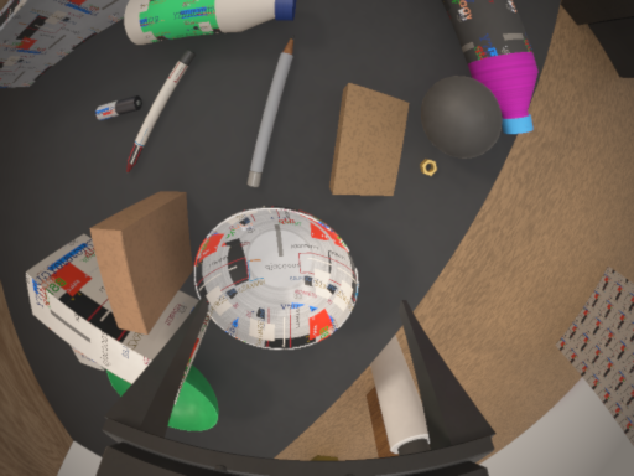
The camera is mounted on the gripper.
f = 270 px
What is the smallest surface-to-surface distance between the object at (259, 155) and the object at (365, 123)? 4.7 centimetres
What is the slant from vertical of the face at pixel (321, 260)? 49 degrees
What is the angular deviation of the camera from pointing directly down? 22 degrees
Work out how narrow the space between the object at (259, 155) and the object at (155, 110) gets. 7.3 centimetres
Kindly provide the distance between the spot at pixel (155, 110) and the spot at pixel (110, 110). 5.1 centimetres
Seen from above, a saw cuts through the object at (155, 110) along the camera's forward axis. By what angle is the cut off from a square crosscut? 53 degrees
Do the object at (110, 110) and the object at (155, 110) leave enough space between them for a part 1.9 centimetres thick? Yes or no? no
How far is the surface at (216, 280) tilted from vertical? 31 degrees
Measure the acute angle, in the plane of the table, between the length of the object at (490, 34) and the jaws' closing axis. 70 degrees
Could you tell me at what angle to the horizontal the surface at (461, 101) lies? 36 degrees
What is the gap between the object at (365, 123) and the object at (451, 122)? 1.4 centimetres
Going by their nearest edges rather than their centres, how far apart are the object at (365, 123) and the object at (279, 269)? 2.2 centimetres
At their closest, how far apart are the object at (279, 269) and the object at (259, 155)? 2.6 centimetres
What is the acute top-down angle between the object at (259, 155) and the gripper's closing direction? 74 degrees
